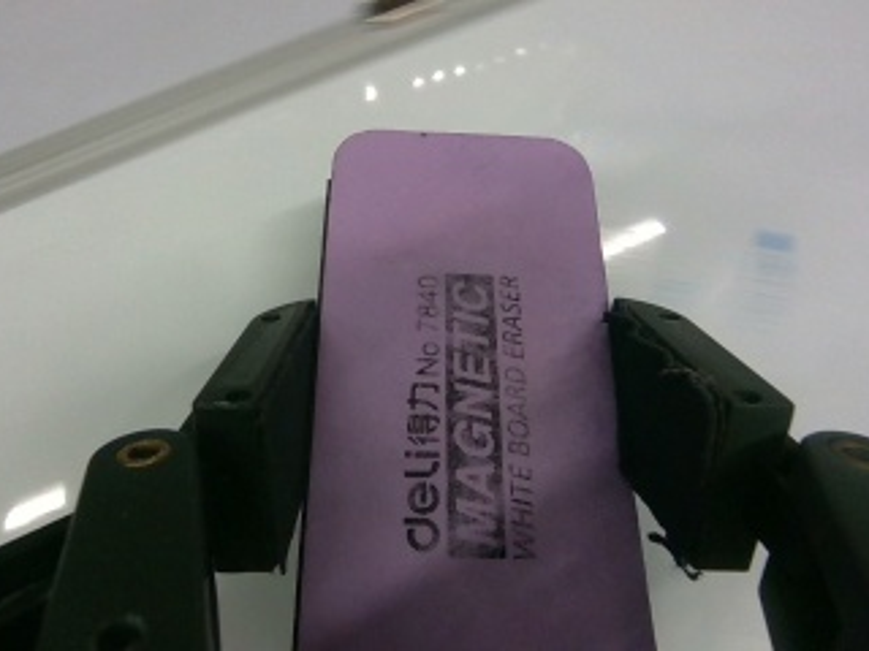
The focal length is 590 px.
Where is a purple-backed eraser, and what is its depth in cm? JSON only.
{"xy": [473, 551], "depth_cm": 7.6}
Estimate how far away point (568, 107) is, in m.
0.154
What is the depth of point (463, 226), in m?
0.096
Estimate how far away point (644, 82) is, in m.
0.156
